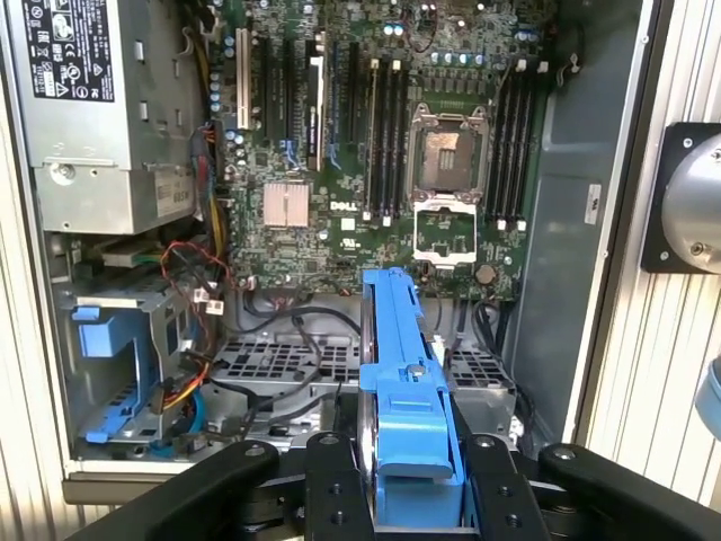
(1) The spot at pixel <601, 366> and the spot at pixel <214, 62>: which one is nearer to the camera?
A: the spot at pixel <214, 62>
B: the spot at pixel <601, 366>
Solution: B
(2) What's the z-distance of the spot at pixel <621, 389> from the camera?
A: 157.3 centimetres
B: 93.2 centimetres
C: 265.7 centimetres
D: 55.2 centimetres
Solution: D
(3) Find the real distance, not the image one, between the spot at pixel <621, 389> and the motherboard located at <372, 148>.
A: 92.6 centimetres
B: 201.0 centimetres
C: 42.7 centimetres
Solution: C
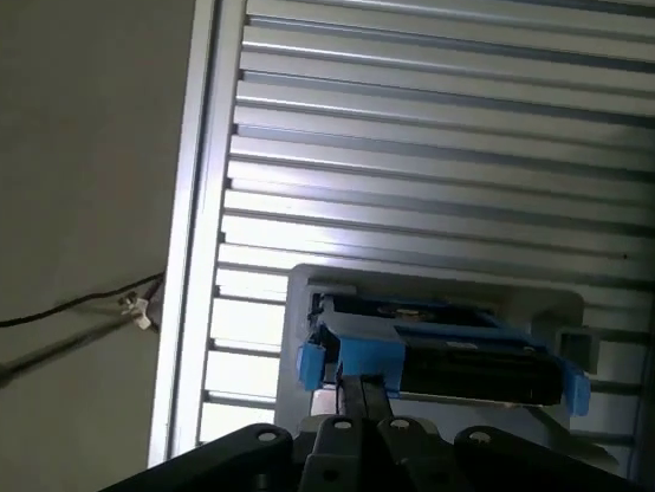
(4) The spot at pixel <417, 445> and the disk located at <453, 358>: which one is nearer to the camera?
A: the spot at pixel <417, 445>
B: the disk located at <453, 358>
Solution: A
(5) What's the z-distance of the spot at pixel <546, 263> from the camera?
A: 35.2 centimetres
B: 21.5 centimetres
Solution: A
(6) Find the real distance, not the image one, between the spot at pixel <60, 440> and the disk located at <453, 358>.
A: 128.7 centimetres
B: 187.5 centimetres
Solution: A
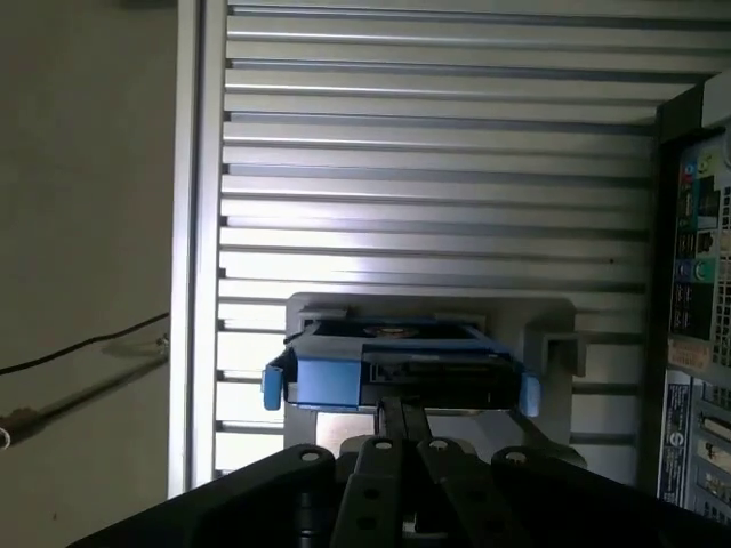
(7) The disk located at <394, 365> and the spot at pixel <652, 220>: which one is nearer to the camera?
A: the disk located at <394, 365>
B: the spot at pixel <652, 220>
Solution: A
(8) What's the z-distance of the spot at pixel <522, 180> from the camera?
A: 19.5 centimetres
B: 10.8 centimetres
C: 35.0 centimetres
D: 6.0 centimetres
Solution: C
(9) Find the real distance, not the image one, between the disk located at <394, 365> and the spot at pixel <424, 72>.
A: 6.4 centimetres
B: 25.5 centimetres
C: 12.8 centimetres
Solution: B
